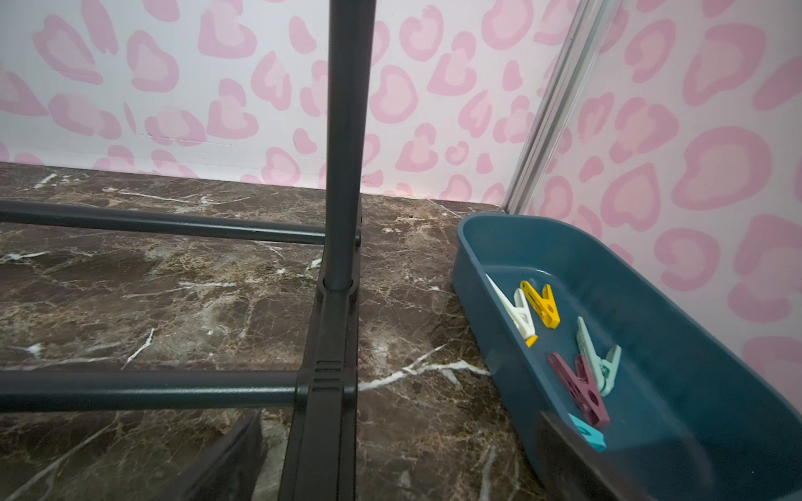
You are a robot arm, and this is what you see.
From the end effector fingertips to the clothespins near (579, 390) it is 193 millimeters.
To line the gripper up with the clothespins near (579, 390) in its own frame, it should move 140 millimeters right and 99 millimeters down.
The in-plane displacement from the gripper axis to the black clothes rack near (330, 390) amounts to 40 millimeters left and 51 millimeters down.
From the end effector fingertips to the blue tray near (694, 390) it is 257 millimeters.
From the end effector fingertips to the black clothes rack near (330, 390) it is 80 millimeters.
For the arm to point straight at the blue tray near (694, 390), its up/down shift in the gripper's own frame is 94 millimeters down.
